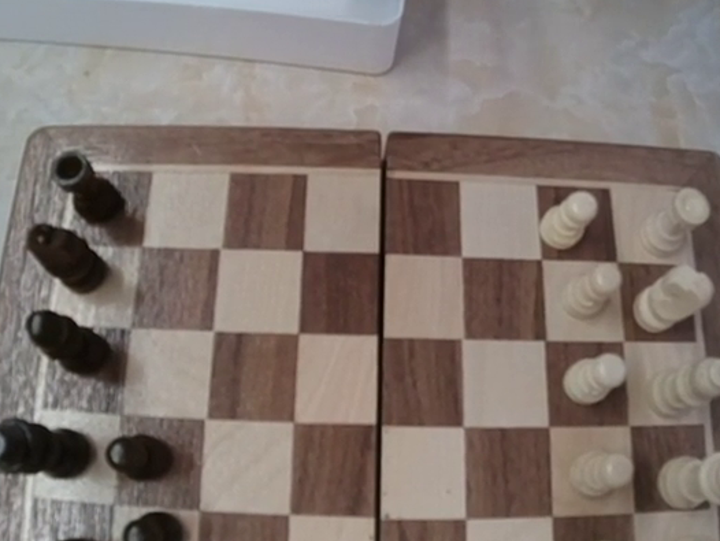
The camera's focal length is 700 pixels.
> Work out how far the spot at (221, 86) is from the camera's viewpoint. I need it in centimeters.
Roughly 30.3 centimetres.
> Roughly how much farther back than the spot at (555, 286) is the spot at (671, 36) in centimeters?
By about 7.0 centimetres.
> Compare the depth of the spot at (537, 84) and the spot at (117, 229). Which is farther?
My answer is the spot at (537, 84).
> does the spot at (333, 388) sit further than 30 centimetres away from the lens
No
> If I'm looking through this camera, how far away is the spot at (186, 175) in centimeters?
26.0 centimetres from the camera.
